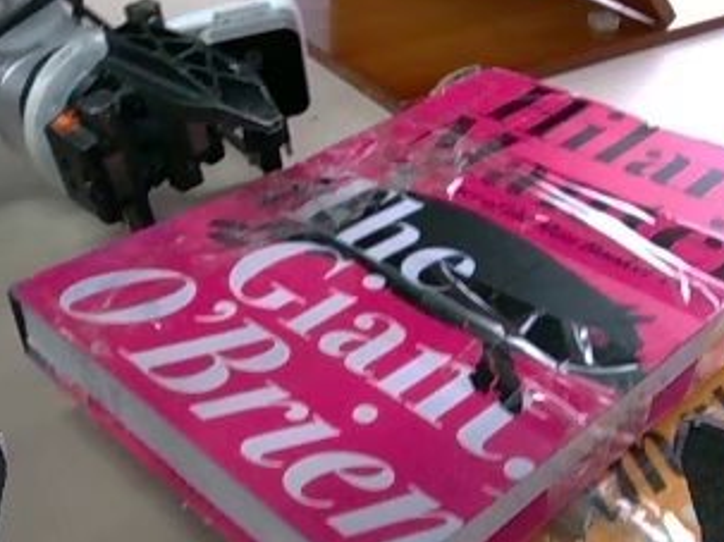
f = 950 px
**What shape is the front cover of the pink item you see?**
Rectangular

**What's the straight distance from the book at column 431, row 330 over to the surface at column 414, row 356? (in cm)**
1.1 centimetres.

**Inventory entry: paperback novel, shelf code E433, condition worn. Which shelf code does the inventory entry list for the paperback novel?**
The entry lists shelf code E433.

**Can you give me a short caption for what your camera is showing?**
Pink novel beside a robotic gripper

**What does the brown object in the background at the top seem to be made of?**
Wood

